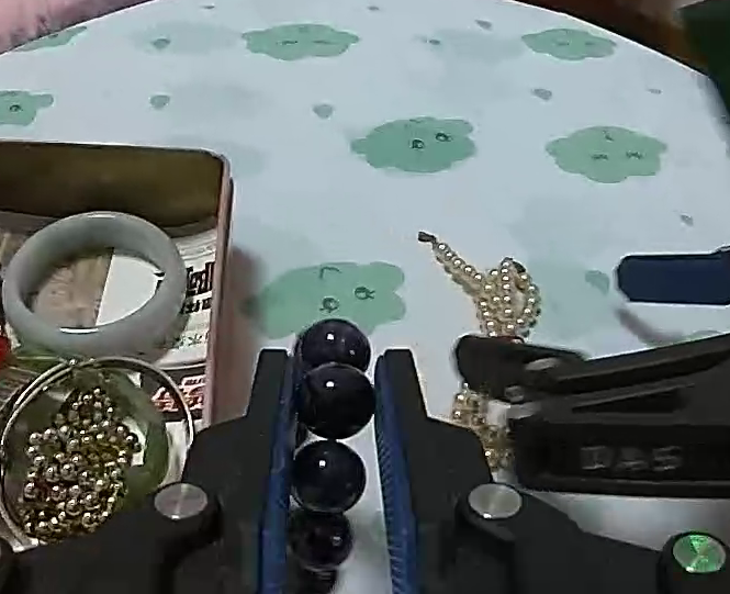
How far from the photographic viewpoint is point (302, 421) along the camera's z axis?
0.392 ft

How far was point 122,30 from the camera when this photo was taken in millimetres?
398

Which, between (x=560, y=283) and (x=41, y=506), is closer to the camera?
(x=41, y=506)

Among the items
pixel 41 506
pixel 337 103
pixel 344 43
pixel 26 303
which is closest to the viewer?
pixel 41 506

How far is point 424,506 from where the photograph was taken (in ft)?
0.278

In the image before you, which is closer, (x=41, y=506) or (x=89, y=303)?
(x=41, y=506)

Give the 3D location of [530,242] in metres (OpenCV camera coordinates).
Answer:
(0.076, -0.024, 0.304)

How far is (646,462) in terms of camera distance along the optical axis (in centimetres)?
13.2

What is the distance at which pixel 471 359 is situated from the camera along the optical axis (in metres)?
0.211

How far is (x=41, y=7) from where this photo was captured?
2.605 ft

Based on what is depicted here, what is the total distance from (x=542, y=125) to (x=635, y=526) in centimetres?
23.5

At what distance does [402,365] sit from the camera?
0.117 meters

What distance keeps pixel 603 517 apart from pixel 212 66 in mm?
319

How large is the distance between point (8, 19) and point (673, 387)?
0.912m

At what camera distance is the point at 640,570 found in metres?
0.073

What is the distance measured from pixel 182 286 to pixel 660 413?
0.588ft

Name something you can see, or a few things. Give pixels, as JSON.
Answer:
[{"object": "dark purple bead bracelet", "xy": [324, 478]}, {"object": "jade bangle", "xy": [96, 272]}]

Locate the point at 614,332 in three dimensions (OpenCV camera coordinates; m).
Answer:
(0.104, 0.017, 0.270)
